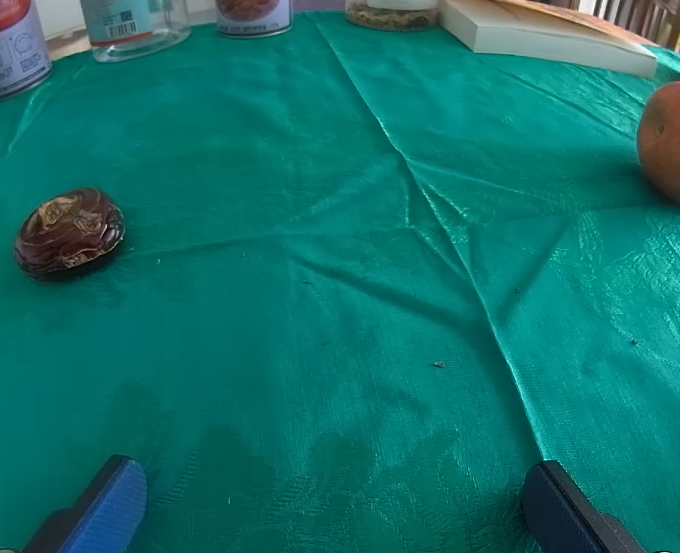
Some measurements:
The camera depth at the point at (292, 463) is 4.4 inches.
Of the point at (642, 235) and the point at (313, 330), the camera is farther from the point at (642, 235).
The camera is separated from the point at (111, 185) by 7.7 inches.
The camera sees the point at (660, 183) at a depth of 7.7 inches.
The point at (94, 305) appears at a camera distance of 5.8 inches.
The distance from the camera to the point at (345, 315) is 5.7 inches.
